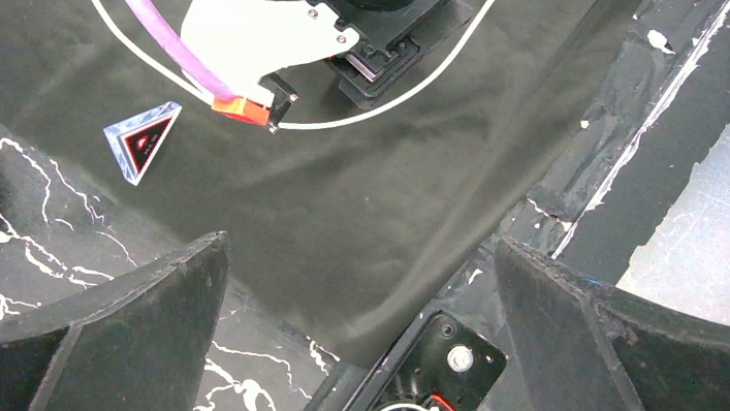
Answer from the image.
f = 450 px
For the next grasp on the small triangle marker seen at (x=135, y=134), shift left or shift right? To reach the small triangle marker seen at (x=135, y=134), the hand has to go left.
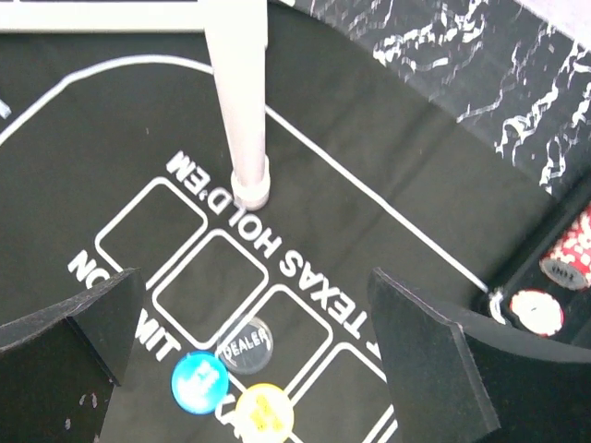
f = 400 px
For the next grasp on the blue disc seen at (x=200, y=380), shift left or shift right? To reach the blue disc seen at (x=200, y=380), the hand has to go left.
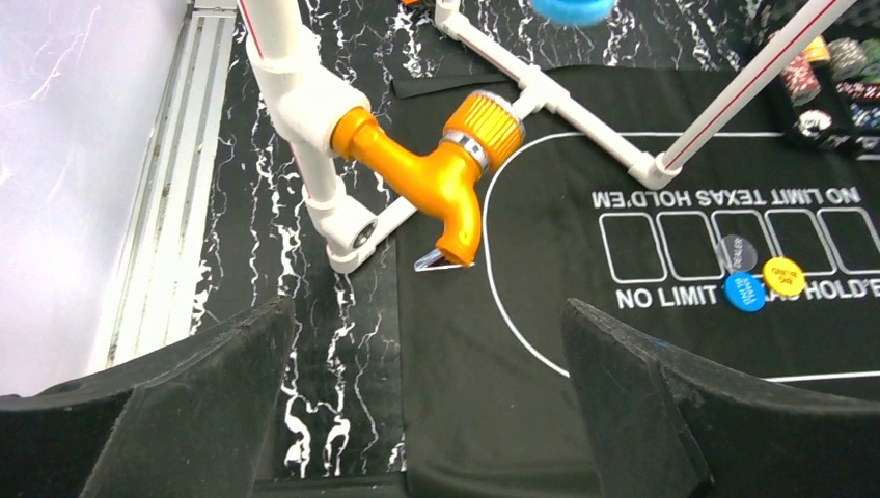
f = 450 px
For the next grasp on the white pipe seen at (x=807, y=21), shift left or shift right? To reach the white pipe seen at (x=807, y=21), the hand has to go right.
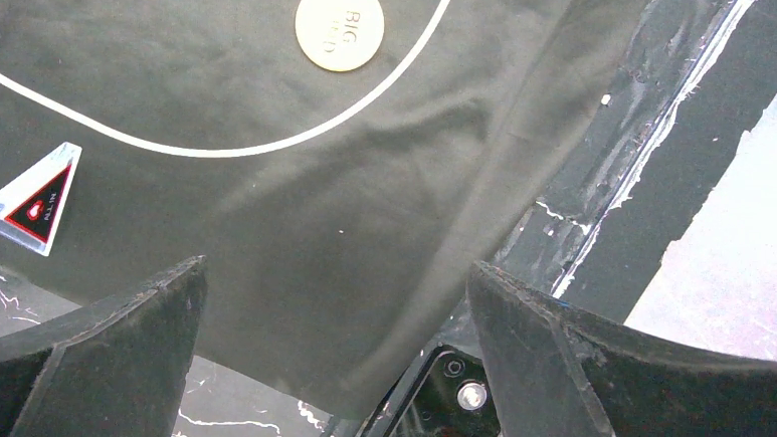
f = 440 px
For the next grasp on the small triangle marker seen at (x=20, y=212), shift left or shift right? To reach the small triangle marker seen at (x=20, y=212), the hand has to go left.
